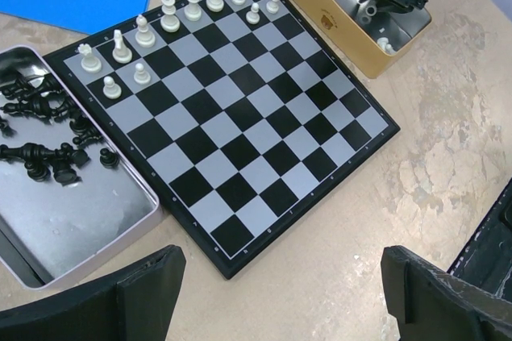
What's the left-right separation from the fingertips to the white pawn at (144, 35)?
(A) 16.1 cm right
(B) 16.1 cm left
B
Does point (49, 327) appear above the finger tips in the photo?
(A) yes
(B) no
B
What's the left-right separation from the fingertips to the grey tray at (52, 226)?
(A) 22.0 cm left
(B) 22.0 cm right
A
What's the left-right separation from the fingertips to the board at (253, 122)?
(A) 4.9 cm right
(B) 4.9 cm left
B
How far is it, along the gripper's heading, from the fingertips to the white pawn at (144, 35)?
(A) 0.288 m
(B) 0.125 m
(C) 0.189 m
A
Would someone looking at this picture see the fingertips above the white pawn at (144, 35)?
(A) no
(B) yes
A
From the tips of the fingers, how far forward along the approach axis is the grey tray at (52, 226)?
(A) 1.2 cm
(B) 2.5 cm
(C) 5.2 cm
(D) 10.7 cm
D
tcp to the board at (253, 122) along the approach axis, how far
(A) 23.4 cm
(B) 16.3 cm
A
